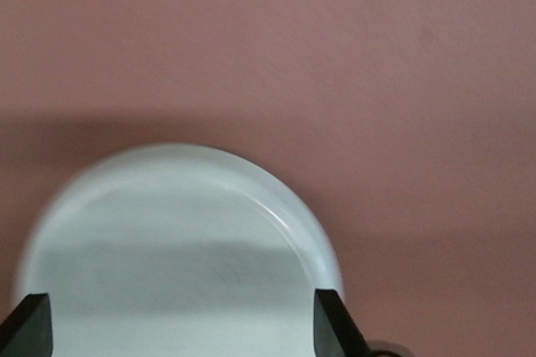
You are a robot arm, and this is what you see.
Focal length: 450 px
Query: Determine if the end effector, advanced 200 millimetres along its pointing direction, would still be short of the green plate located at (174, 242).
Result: No.
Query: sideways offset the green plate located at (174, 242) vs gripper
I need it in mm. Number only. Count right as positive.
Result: -10
